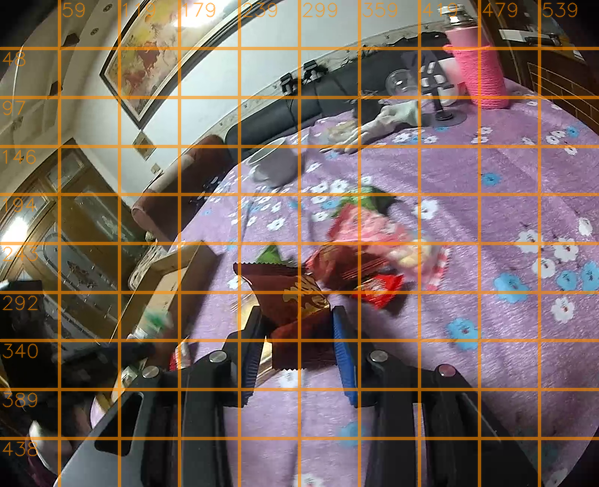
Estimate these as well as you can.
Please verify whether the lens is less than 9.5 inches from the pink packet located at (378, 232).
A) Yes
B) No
A) Yes
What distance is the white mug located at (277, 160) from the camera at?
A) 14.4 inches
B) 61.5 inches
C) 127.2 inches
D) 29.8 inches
A) 14.4 inches
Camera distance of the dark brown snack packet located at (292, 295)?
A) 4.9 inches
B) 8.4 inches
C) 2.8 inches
A) 4.9 inches
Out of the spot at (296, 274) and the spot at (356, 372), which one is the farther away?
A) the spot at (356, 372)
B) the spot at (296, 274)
B) the spot at (296, 274)
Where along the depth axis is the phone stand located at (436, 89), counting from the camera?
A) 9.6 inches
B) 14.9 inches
A) 9.6 inches
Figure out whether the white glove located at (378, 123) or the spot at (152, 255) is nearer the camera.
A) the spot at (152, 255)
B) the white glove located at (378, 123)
B) the white glove located at (378, 123)
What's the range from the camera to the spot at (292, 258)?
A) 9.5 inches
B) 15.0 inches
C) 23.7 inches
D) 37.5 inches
A) 9.5 inches
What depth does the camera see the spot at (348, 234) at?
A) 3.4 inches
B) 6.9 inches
B) 6.9 inches
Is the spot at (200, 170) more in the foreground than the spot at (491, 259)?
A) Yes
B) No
B) No
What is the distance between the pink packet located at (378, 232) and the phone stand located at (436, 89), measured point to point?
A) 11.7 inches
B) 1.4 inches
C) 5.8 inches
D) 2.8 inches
A) 11.7 inches
